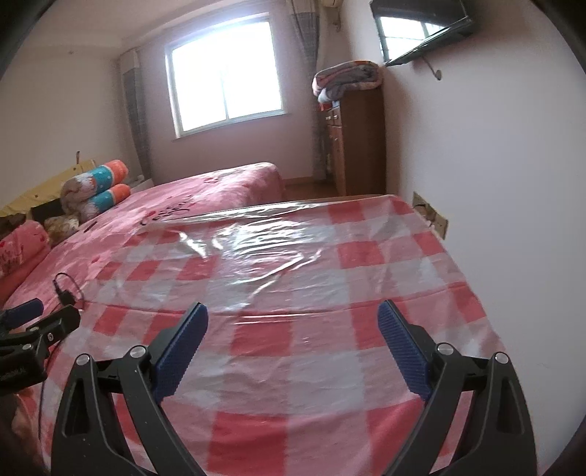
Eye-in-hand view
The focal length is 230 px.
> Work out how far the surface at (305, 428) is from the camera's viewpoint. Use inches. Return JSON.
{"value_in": 4.6}
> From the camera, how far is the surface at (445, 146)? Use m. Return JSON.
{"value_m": 0.668}
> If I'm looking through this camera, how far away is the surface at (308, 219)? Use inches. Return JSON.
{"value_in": 14.9}
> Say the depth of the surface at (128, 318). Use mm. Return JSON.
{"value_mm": 223}
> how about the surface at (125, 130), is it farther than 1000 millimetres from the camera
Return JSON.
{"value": true}
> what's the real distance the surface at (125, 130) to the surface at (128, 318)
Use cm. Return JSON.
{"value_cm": 323.8}
